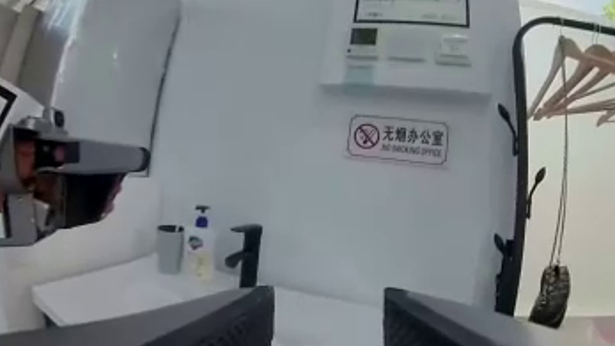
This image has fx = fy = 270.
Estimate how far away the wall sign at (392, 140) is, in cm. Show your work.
Actual span ≈ 24.6 cm
Edge pixels: (348, 136), (447, 145)
Span in pixels = √((447 − 348)² + (145 − 136)²) = 99 px
Distance from the camera = focal length × actual span / span in pixels = 270 × 24.6 / 99 = 67.1 cm
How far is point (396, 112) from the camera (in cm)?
65.7
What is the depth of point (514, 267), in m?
0.467
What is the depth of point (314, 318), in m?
0.535
